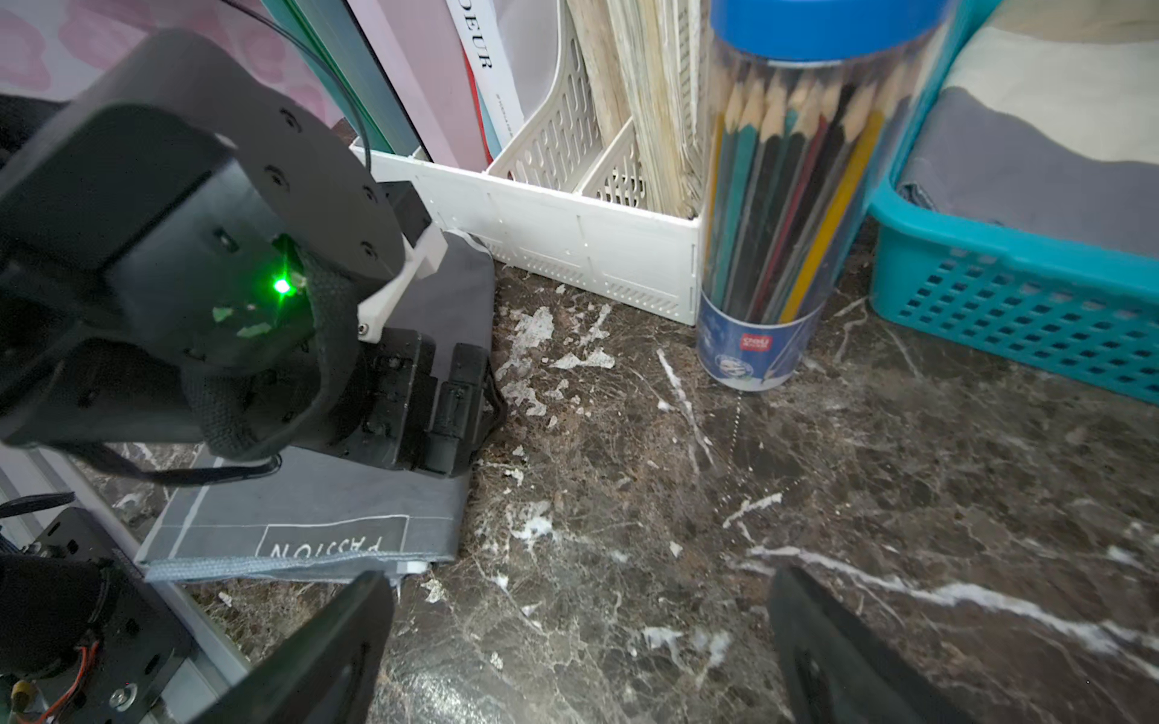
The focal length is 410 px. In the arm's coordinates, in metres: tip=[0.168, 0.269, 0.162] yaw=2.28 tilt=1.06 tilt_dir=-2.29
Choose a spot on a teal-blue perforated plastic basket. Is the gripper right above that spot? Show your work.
Teal-blue perforated plastic basket: at (1052, 303)
Going straight down, the gripper lands at: (646, 626)
Gap right in the picture ≈ 0.203 m
Gap up in the picture ≈ 0.117 m
Picture right, in the arm's axes = (cos(yaw), sin(yaw)) = (cos(2.28), sin(2.28)) = (-0.651, 0.759)
Picture up, in the arm's axes = (-sin(yaw), cos(yaw)) = (-0.759, -0.651)
Move = gap right * picture right + gap up * picture up = 0.203 * (-0.651, 0.759) + 0.117 * (-0.759, -0.651) = (-0.221, 0.078) m
Target = tip + move = (0.168, 0.269) + (-0.221, 0.078) = (-0.053, 0.347) m
Length of the move = sqrt((-0.221)^2 + 0.078^2) = 0.234 m
Lined up (within 0.02 m)? 0.234 >= 0.02, so no
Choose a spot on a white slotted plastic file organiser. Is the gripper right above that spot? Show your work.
White slotted plastic file organiser: at (625, 252)
Going straight down, the gripper lands at: (646, 626)
Gap right in the picture ≈ 0.010 m (as if seen from straight overhead; perspective puts the point's pixel left of the landing spot)
Gap up in the picture ≈ 0.201 m
Picture right, in the arm's axes = (cos(yaw), sin(yaw)) = (cos(2.28), sin(2.28)) = (-0.651, 0.759)
Picture up, in the arm's axes = (-sin(yaw), cos(yaw)) = (-0.759, -0.651)
Move = gap right * picture right + gap up * picture up = 0.010 * (-0.651, 0.759) + 0.201 * (-0.759, -0.651) = (-0.159, -0.123) m
Target = tip + move = (0.168, 0.269) + (-0.159, -0.123) = (0.009, 0.146) m
Length of the move = sqrt((-0.159)^2 + (-0.123)^2) = 0.201 m
Lined up (within 0.02 m)? 0.201 >= 0.02, so no
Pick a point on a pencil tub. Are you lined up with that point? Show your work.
Pencil tub: at (818, 71)
Going straight down, the gripper lands at: (646, 626)
Gap right in the picture ≈ 0.077 m
Gap up in the picture ≈ 0.116 m
Picture right, in the arm's axes = (cos(yaw), sin(yaw)) = (cos(2.28), sin(2.28)) = (-0.651, 0.759)
Picture up, in the arm's axes = (-sin(yaw), cos(yaw)) = (-0.759, -0.651)
Move = gap right * picture right + gap up * picture up = 0.077 * (-0.651, 0.759) + 0.116 * (-0.759, -0.651) = (-0.138, -0.017) m
Target = tip + move = (0.168, 0.269) + (-0.138, -0.017) = (0.030, 0.252) m
Length of the move = sqrt((-0.138)^2 + (-0.017)^2) = 0.139 m
Lined up (within 0.02 m)? 0.139 >= 0.02, so no
